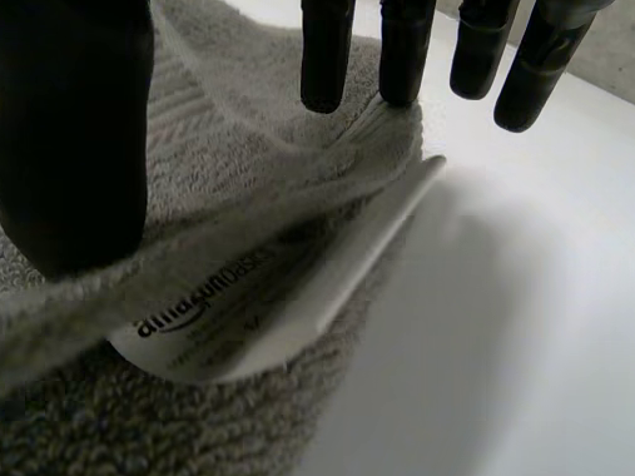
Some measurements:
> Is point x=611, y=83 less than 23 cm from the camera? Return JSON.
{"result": false}
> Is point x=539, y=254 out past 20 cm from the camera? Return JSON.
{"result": true}
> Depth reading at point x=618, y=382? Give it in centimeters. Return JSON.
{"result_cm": 23.3}
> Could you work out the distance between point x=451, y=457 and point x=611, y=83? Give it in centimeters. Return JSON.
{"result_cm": 48.0}
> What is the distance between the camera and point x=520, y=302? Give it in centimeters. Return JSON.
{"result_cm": 25.7}
